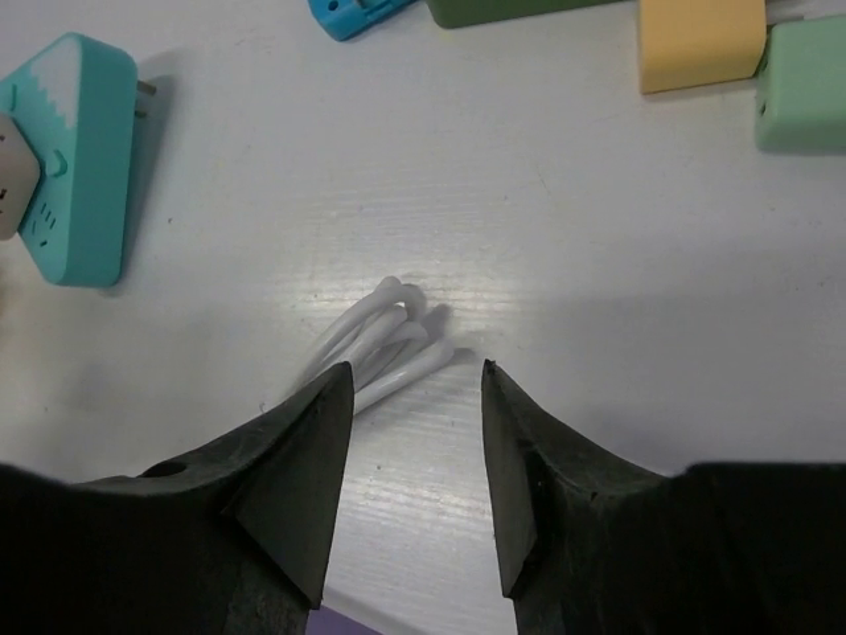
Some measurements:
is the teal holder near (69, 98) on the gripper's right side
no
Work out how far the white plug near (13, 181) is from the camera's viewpoint. A rough figure will do. Answer in a sentence.
Along the camera's viewing axis, the white plug near (13, 181) is 273 mm out.
Along the line the hand is pointing, how far ahead of the fingertips does the teal holder near (69, 98) lie? A rough figure will do. Answer in a sentence.
The fingertips would draw level with the teal holder near (69, 98) after a forward move of 178 mm.
